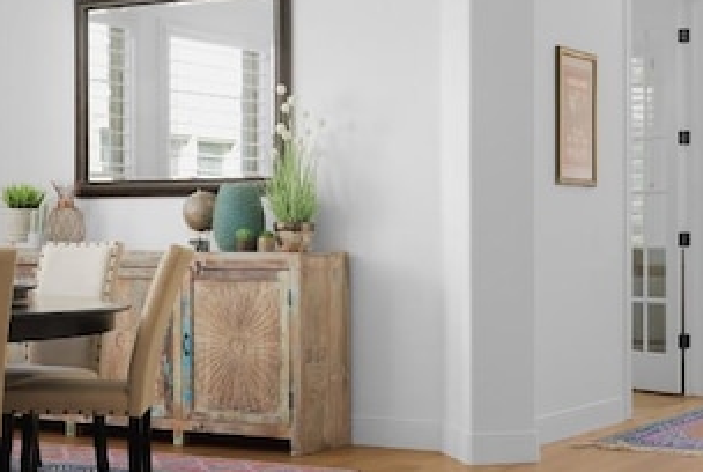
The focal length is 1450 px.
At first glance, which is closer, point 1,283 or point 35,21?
point 1,283

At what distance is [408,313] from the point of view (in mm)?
6178

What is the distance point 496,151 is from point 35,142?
270 centimetres

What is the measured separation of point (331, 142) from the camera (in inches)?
252

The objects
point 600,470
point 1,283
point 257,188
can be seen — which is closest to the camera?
point 1,283

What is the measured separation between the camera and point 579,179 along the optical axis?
6.41 meters

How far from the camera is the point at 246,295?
6128 mm

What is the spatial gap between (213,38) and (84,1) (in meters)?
0.81

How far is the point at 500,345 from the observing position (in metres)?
5.79

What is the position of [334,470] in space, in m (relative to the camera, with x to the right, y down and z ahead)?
(-0.06, 0.90, 5.62)

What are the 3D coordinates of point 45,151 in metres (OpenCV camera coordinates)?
(-1.51, -0.42, 7.37)

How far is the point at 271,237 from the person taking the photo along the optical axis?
625cm

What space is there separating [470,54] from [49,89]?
2.54 metres

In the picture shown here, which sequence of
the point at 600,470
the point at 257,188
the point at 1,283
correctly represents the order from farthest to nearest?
the point at 257,188 > the point at 600,470 > the point at 1,283

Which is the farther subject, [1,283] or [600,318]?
[600,318]

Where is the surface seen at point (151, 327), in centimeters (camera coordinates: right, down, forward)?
(-65, 30, 485)

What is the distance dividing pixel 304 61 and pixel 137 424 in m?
2.20

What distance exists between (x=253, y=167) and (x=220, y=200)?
0.32 metres

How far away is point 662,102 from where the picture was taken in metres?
7.93

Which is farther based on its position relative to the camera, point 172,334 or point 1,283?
point 172,334

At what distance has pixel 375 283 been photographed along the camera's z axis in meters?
6.26

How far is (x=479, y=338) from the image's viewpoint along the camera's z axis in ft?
18.9

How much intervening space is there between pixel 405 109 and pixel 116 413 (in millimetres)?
2002
